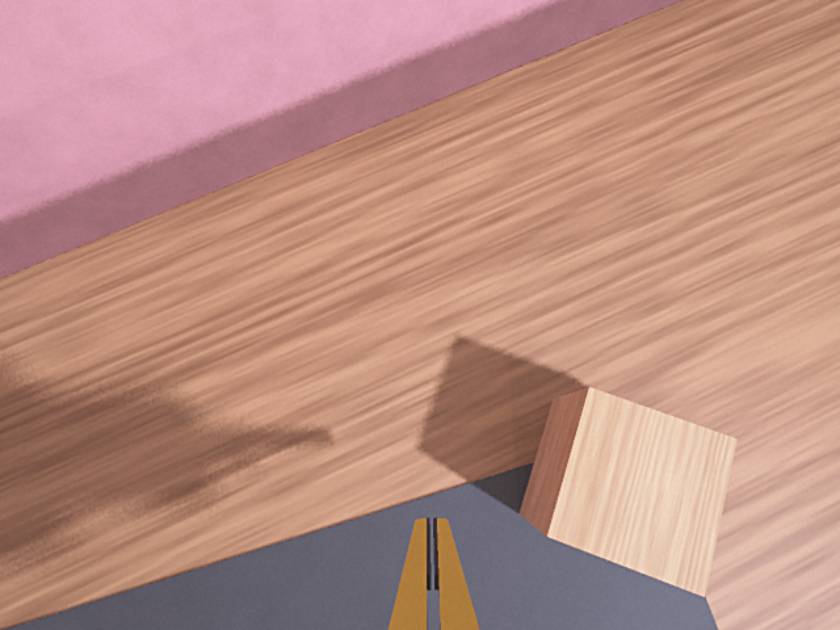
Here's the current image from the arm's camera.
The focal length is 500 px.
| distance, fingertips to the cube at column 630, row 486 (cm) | 6.9 |
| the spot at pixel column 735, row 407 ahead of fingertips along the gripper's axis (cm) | 6.9 |
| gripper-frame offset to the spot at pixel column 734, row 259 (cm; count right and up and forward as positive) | (+15.0, +7.3, +10.5) |
